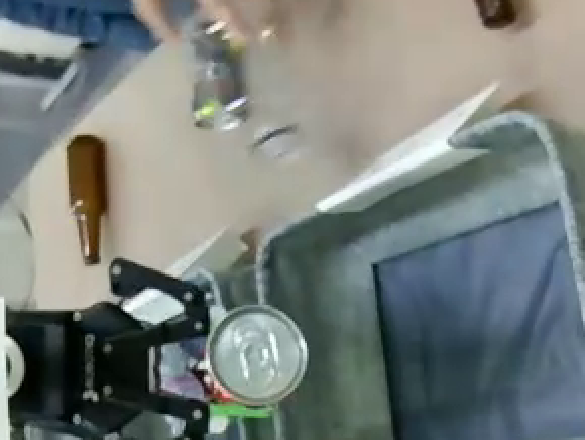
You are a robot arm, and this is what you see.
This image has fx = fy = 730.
Prompt: Pixel [103, 170] — depth, in centimeters? Number only.
Response: 107

Prompt: How long would a straight line from pixel [507, 352] to pixel [103, 170] be, in centimeters? Number only.
Response: 73

Prompt: Estimate the camera's range to pixel [507, 352]. [centimeters] Number only.
Response: 51

Prompt: What is the Euclidean distance between pixel [55, 166] and pixel [325, 362], in centimeters? Number only.
Response: 81

Prompt: camera to pixel [325, 362] distance pls
[centimeters] Number only.
Response: 60

Prompt: Of pixel [289, 186] and pixel [89, 162], which one is farther from the camera?
Response: pixel [89, 162]

